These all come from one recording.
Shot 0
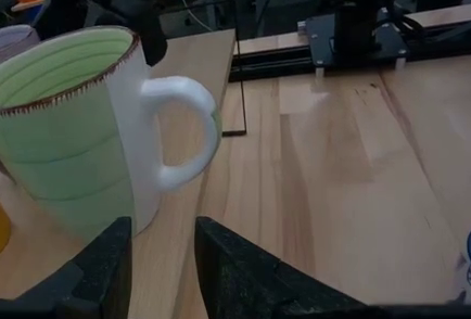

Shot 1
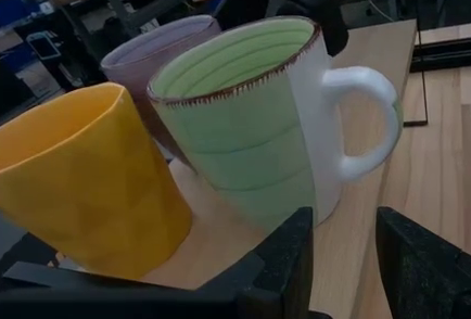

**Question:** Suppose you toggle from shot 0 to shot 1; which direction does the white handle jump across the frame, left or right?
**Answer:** Right.

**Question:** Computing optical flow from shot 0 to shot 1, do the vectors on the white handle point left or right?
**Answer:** Right.

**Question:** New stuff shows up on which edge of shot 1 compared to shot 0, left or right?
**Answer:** Left.

